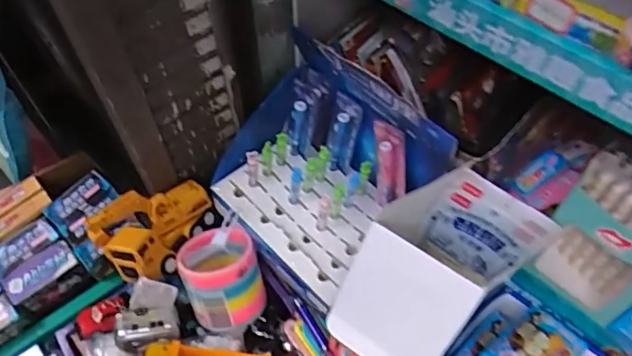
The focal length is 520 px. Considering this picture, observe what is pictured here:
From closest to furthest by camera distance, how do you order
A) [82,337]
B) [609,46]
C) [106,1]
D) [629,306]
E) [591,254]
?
[609,46] → [106,1] → [629,306] → [591,254] → [82,337]

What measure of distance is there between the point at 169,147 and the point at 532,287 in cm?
44.8

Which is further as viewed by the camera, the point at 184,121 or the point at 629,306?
the point at 184,121

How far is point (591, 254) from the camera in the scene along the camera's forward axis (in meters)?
0.54

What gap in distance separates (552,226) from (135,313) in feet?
1.49

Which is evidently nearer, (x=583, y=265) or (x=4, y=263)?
(x=583, y=265)

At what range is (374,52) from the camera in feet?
1.87

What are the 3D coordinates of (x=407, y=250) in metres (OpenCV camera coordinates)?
(0.077, 0.061, 0.439)

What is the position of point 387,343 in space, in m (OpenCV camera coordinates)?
(0.066, 0.153, 0.485)

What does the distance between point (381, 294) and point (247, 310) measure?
0.647 ft

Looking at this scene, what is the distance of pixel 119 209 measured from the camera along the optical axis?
61.3 centimetres

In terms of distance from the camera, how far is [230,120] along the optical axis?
679mm

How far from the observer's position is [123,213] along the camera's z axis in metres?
0.62

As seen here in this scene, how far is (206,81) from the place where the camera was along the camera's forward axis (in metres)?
0.60

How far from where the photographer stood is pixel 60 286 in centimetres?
64.9

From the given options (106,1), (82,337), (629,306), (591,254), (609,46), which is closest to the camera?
(609,46)

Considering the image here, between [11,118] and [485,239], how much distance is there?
53.7 centimetres

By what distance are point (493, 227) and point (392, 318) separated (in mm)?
138

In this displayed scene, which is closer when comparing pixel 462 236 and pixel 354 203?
pixel 462 236

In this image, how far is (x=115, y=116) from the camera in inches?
21.17

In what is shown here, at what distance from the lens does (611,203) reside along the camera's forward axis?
1.631ft

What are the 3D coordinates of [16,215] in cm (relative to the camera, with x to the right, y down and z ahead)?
(-37.2, 4.7, 65.0)

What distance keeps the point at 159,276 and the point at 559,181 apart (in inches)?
17.71
